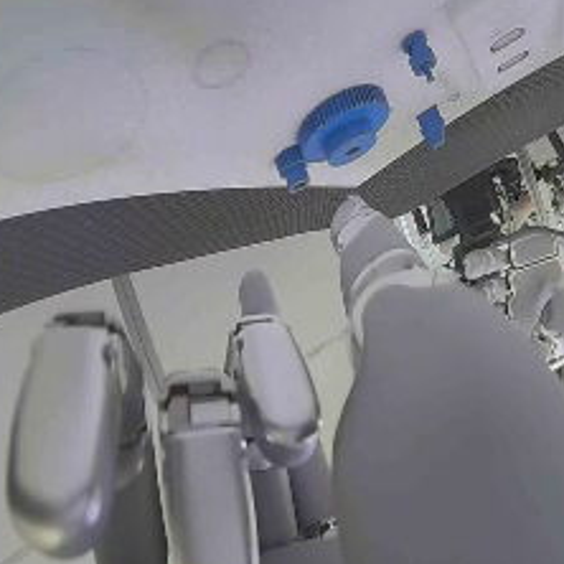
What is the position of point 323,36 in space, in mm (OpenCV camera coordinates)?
(15, -88, 140)

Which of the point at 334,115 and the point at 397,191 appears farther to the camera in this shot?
the point at 397,191

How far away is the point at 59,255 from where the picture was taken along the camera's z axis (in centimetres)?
20.9

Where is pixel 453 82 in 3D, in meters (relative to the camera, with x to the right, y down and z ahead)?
(0.110, -0.112, 0.202)

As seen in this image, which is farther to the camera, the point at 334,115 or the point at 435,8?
the point at 334,115

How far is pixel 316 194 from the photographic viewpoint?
14.39 inches

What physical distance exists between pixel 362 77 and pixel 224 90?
0.264ft

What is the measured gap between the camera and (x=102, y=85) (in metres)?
0.113

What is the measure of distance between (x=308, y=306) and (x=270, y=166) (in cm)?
90.7

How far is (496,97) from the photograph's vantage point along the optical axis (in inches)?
10.96

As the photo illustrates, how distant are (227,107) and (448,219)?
1824 millimetres

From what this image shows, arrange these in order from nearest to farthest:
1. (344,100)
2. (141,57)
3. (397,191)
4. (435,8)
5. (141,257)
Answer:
(141,57) < (435,8) < (344,100) < (141,257) < (397,191)

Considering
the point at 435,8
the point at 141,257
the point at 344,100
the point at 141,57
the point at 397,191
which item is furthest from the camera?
the point at 397,191

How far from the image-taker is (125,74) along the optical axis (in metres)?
0.114

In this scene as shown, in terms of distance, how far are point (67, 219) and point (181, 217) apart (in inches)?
3.82

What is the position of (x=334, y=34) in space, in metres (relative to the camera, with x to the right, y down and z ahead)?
(0.019, -0.089, 0.141)

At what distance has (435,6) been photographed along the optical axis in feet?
0.455

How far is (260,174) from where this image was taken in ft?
0.822

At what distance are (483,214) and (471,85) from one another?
1638mm

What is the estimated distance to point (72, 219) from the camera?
18.5cm

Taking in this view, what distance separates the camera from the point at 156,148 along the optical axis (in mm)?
166

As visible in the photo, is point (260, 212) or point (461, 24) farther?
point (260, 212)

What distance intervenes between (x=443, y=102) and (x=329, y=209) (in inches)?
8.12
